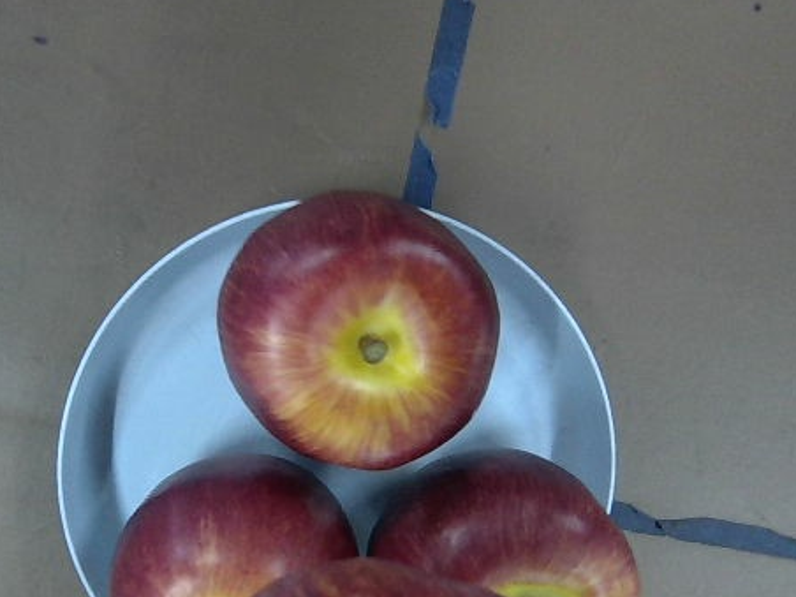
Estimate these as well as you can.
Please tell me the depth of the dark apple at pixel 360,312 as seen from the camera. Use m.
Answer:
0.207 m
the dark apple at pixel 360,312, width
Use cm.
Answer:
7.6 cm
